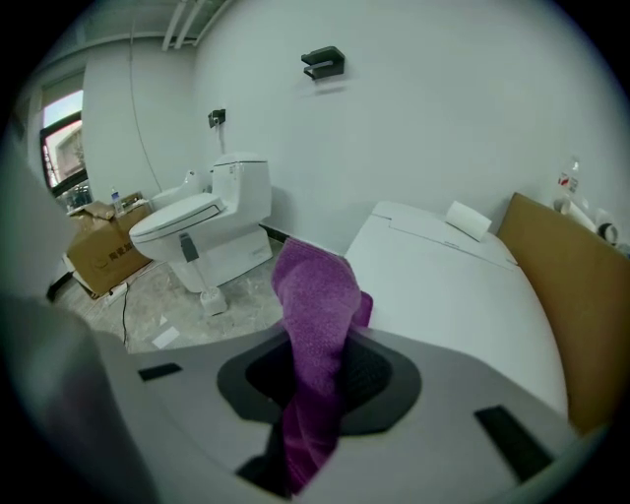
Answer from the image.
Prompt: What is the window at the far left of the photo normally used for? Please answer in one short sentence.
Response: It is normally used to let daylight into a room.

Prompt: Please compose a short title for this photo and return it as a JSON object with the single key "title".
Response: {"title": "Gripper Holding a Purple Cloth in a Bathroom Setting"}

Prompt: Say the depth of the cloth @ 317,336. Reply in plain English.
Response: I'd estimate 3.1 inches.

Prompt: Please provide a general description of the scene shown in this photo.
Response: The photo shows a pale-walled room with a white toilet on the left and a large smooth white surface on the right, on which a white roll rests. In the foreground, a grey gripper holds a purple cloth. A cardboard box stands on the floor to the left, and a brown panel is visible at the right.

